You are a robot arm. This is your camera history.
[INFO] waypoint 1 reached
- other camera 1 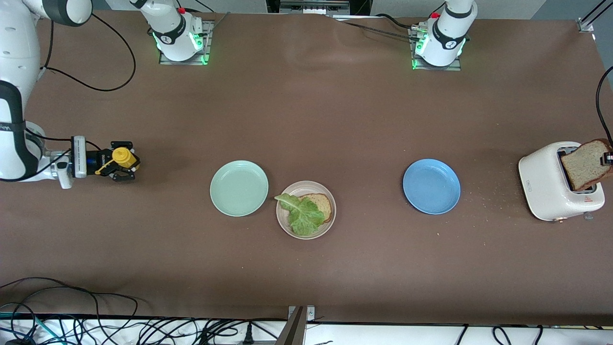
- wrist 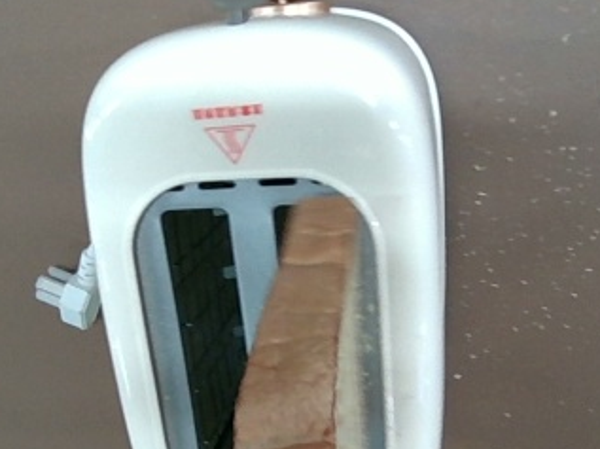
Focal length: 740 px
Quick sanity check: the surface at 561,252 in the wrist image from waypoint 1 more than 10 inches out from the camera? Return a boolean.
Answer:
true
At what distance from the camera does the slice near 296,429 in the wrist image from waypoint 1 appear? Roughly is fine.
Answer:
6 inches
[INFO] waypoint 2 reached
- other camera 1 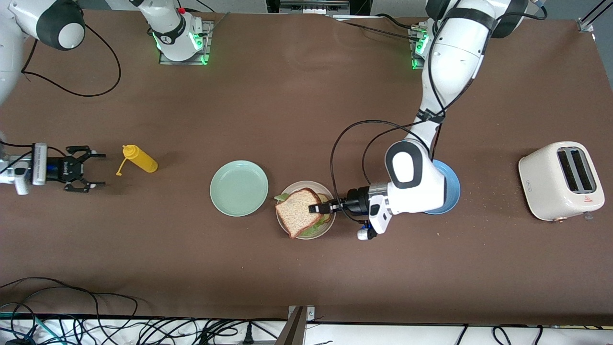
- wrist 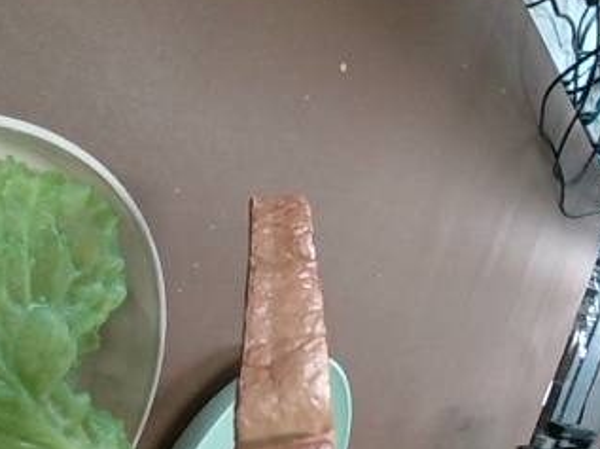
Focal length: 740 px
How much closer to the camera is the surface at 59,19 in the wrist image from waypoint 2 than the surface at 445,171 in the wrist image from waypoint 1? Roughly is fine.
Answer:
6 inches
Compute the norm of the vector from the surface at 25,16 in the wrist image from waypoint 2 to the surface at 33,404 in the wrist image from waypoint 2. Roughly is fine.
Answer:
5 inches
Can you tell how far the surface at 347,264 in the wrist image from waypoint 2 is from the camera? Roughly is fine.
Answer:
20 inches
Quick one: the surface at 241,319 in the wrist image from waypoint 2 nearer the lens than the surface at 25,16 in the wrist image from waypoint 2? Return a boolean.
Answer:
false
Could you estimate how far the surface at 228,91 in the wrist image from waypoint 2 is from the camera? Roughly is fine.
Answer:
14 inches
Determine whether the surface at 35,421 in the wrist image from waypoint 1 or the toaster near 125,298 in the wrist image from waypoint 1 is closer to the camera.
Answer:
the toaster near 125,298 in the wrist image from waypoint 1
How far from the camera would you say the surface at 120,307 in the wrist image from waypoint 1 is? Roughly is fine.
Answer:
11 inches
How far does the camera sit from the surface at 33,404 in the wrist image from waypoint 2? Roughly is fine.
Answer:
9 inches
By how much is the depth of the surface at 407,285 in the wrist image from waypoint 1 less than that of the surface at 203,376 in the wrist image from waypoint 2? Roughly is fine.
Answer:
5 inches
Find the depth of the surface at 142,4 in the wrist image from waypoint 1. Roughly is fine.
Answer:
16 inches
